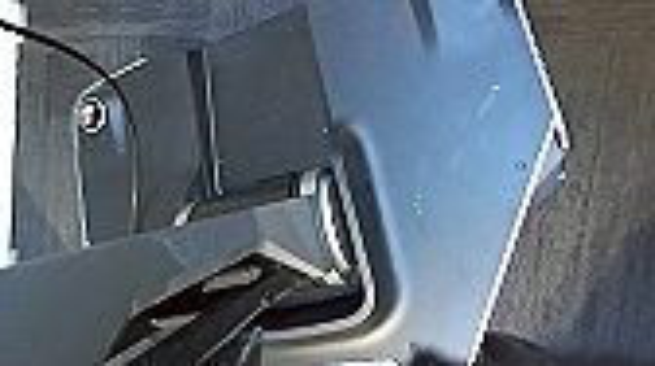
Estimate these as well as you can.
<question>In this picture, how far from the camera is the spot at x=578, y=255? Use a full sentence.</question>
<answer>Measured from the camera, the spot at x=578, y=255 is 60 cm away.</answer>
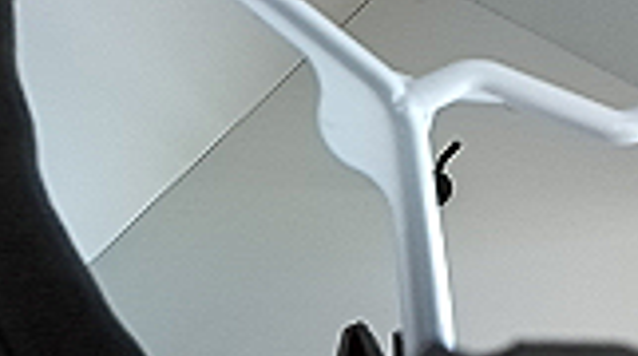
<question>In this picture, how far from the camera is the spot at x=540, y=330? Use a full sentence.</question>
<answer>Measured from the camera, the spot at x=540, y=330 is 33 cm away.</answer>
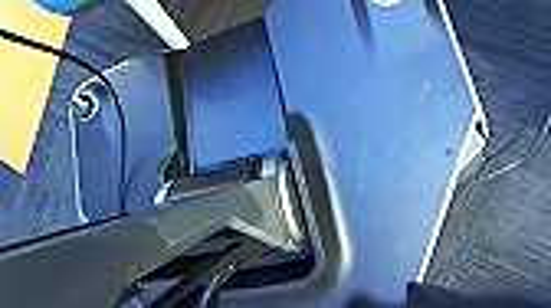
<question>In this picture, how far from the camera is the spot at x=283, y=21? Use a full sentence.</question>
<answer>Measured from the camera, the spot at x=283, y=21 is 42 cm away.</answer>
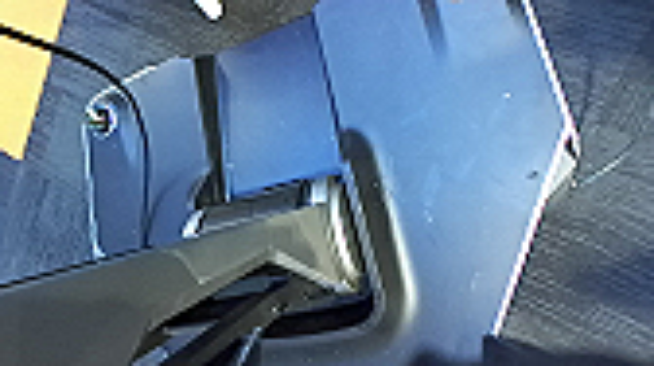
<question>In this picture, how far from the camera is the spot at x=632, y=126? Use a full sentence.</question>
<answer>Measured from the camera, the spot at x=632, y=126 is 53 cm away.</answer>
